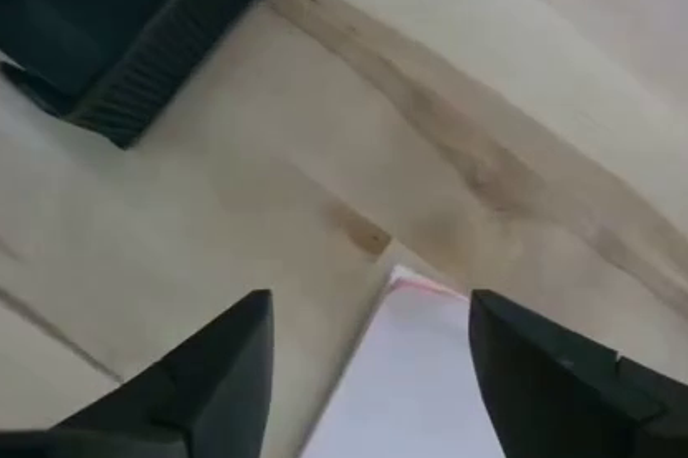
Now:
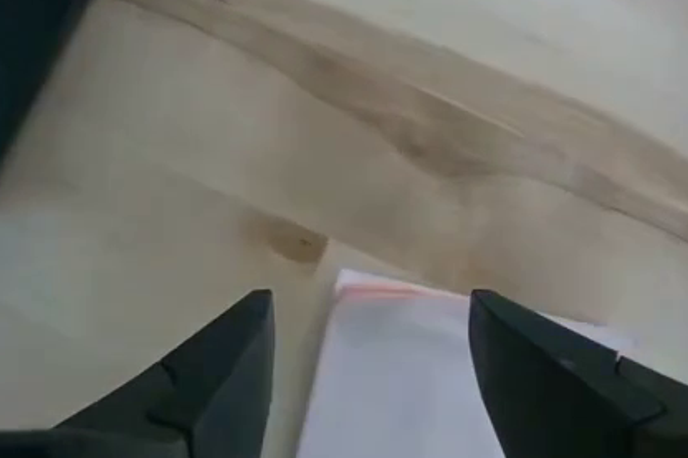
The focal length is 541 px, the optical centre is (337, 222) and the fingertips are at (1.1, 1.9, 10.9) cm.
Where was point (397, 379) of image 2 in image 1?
[422, 362]
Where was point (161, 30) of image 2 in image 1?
[299, 42]
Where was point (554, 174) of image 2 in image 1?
[581, 228]
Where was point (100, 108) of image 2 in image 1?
[239, 94]
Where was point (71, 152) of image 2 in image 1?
[210, 125]
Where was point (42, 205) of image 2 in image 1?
[177, 161]
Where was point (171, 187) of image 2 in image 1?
[279, 170]
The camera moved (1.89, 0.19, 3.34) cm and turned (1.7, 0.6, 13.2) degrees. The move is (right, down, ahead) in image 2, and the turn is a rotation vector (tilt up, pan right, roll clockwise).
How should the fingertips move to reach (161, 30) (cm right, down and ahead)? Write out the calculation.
Match in image 1: (299, 42)
Lens distortion: small
Without the rotation = (299, 42) rotated by (-1.7, -0.6, -13.2) degrees = (256, 73)
Parallax in x = 256 - 161 = 95 px
Pixels from centre = 256 - 337 = -81 px
Depth = (focal length × move right - pixels from centre × move ahead) / parallax = (541 × 1.89 - (-81) × 3.34) / 95 = (1022.49 - (-270.54)) / 95 = 1293.03 / 95 = 13.6 cm
Right of the camera = (x - centre x) × depth / focal length = (161 - 337) × 13.6 / 541 = -4.4 cm
Down from the camera = (y - centre y) × depth / focal length = (30 - 222) × 13.6 / 541 = -4.8 cm
From the fingertips = (right, down, depth) - fingertips = (-4.4, -4.8, 13.6) - (1.1, 1.9, 10.9) = (-5.5, -6.7, 2.7) cm
If I closed now, would that point be between the fingertips? no
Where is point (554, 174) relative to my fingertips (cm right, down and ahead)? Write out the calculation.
Match in image 1: (581, 228)
Lens distortion: small
Without the rotation = (581, 228) rotated by (-1.7, -0.6, -13.2) degrees = (571, 189)
Parallax in x = 571 - 554 = 17 px
Pixels from centre = 571 - 337 = 234 px
Depth = (focal length × move right - pixels from centre × move ahead) / parallax = (541 × 1.89 - 234 × 3.34) / 17 = (1022.49 - 781.56) / 17 = 240.93 / 17 = 14.2 cm
Right of the camera = (x - centre x) × depth / focal length = (554 - 337) × 14.2 / 541 = 5.7 cm
Down from the camera = (y - centre y) × depth / focal length = (174 - 222) × 14.2 / 541 = -1.3 cm
From the fingertips = (right, down, depth) - fingertips = (5.7, -1.3, 14.2) - (1.1, 1.9, 10.9) = (4.6, -3.2, 3.3) cm
If I closed now, would that point be between the fingertips? no
